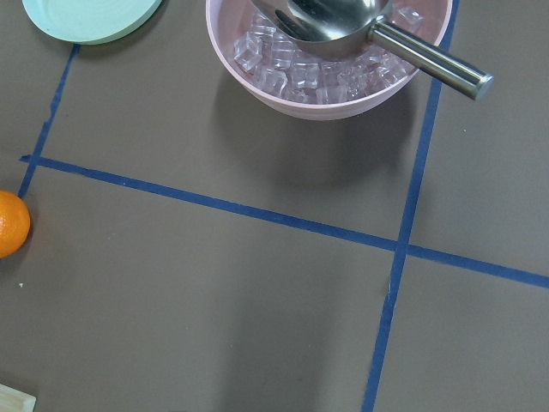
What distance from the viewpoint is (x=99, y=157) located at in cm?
43.0

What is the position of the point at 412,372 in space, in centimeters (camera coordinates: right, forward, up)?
(12.0, 35.0, -14.8)

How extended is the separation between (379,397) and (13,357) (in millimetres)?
361

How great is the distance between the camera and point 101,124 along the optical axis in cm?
43.8

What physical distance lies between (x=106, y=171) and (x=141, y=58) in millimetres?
134

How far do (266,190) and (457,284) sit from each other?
198 millimetres

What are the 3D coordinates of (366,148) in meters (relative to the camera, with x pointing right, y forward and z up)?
(0.090, 0.393, 0.056)

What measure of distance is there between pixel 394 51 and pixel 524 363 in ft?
0.93

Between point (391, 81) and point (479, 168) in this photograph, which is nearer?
point (391, 81)

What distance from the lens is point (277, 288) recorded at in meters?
0.38

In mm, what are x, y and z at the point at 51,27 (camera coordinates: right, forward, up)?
(-261, 461, 206)

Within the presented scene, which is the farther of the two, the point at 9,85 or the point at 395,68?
the point at 9,85

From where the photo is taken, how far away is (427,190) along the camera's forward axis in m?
0.38

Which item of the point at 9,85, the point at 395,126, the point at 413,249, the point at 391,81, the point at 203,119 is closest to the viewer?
the point at 391,81

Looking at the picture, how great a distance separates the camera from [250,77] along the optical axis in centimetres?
36.4

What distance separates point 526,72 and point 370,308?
276mm

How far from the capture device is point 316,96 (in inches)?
13.92

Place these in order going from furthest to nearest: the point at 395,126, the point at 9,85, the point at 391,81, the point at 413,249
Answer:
1. the point at 9,85
2. the point at 395,126
3. the point at 413,249
4. the point at 391,81

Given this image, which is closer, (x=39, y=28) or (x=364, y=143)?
(x=364, y=143)

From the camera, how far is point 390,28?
0.976 feet

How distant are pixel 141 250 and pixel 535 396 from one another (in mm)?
381

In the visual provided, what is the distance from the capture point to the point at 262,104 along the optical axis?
1.368 ft

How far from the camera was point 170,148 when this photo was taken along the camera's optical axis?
0.42m
